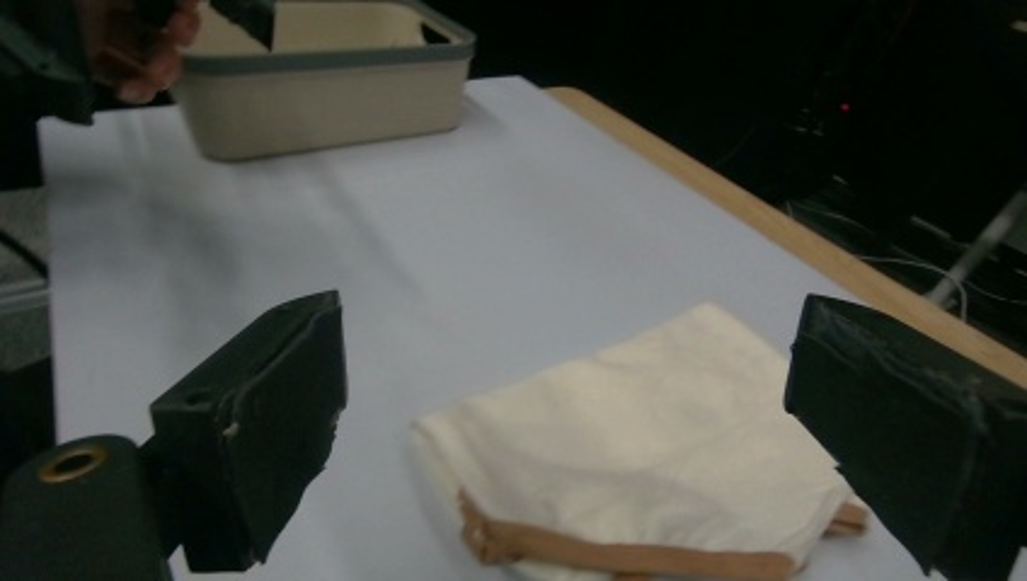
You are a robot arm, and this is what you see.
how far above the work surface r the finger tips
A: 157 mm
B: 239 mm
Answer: A
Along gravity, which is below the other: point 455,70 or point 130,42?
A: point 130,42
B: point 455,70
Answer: B
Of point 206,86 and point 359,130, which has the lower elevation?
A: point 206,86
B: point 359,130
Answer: B
